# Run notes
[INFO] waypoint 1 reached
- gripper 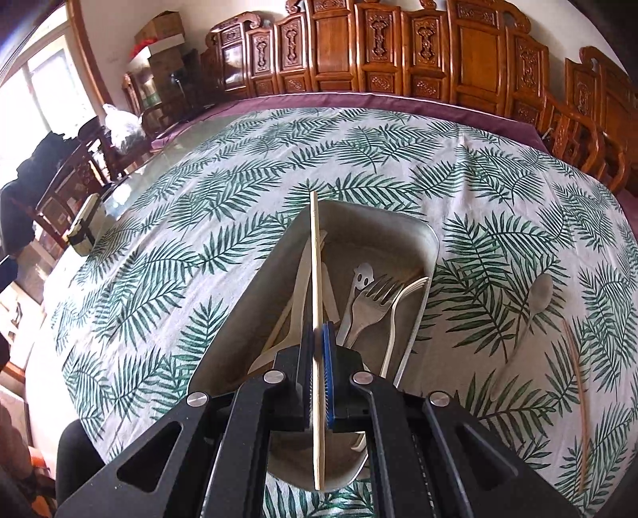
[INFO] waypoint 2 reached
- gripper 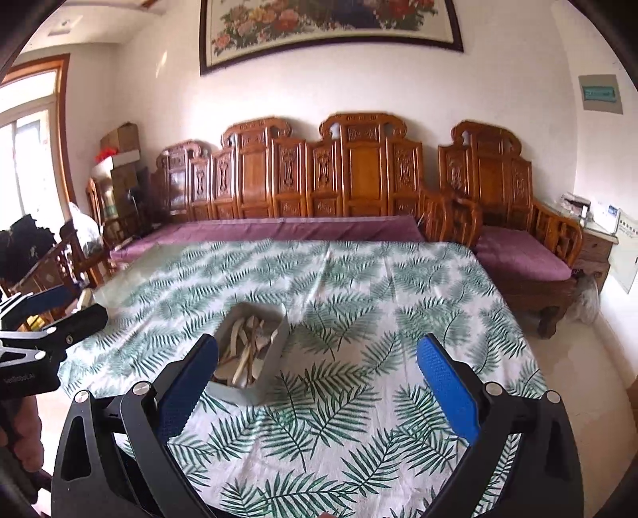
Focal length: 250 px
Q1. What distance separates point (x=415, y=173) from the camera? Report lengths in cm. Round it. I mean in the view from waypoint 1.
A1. 31 centimetres

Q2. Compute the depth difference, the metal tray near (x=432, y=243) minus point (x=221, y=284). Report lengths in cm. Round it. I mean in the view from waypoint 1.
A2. -7 centimetres

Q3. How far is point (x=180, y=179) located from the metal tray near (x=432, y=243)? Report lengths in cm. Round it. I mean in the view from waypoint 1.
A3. 48 centimetres

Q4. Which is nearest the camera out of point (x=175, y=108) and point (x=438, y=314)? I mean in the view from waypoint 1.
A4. point (x=438, y=314)

